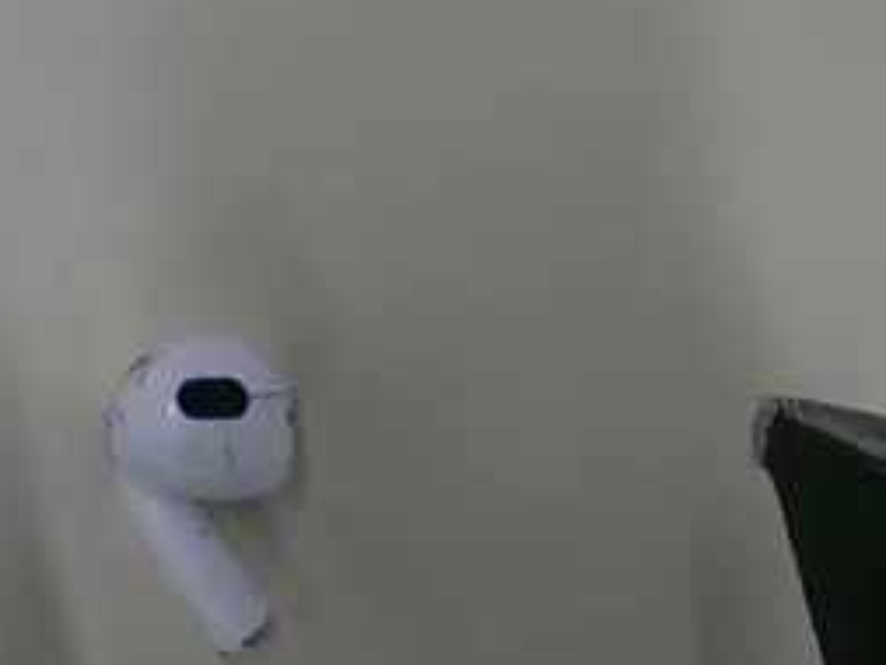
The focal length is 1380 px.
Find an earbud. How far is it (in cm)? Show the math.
Location: (201, 435)
Endpoints: (203, 341), (203, 624)
Size in the image = 624 − 341 = 283 px
Real size ≈ 2.7 cm
Depth = focal length × real size / size in the image = 1380 × 2.7 / 283 = 13.2 cm
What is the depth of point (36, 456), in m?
0.13
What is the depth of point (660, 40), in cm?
12.5
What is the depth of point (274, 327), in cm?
12.6
